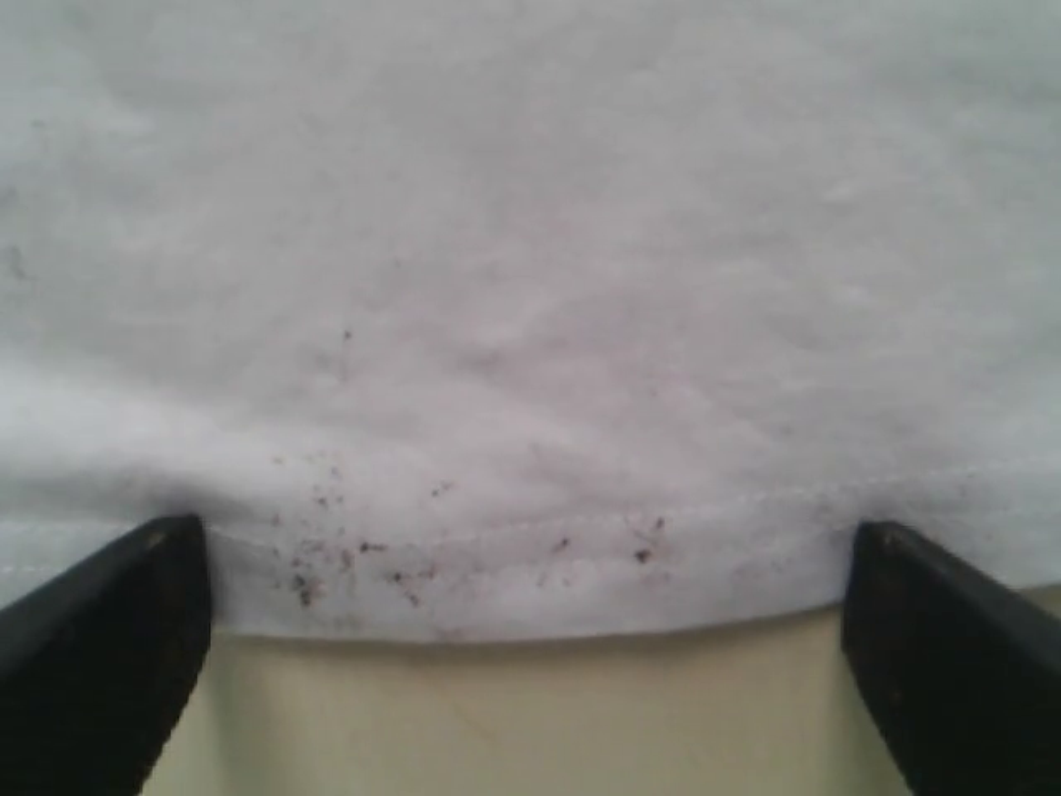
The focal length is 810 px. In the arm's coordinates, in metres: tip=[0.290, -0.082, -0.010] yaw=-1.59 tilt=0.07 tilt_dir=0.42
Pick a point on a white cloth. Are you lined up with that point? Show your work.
White cloth: pixel (521, 319)
Where the gripper would land: (538, 579)
Error right in the picture: about -0.004 m
Error up in the picture: about 0.038 m
Picture right, in the arm's axes = (cos(yaw), sin(yaw)) = (cos(-1.59), sin(-1.59)) = (-0.019, -1.000)
Picture up, in the arm's axes = (-sin(yaw), cos(yaw)) = (1.000, -0.019)
Move = error right * picture right + error up * picture up = -0.004 * (-0.019, -1.000) + 0.038 * (1.000, -0.019) = (0.038, 0.003) m
Target = tip + move = (0.290, -0.082) + (0.038, 0.003) = (0.328, -0.079) m
Length of the move = sqrt(0.038^2 + 0.003^2) = 0.038 m
Lined up (within 0.02 m)? 0.038 >= 0.02, so no
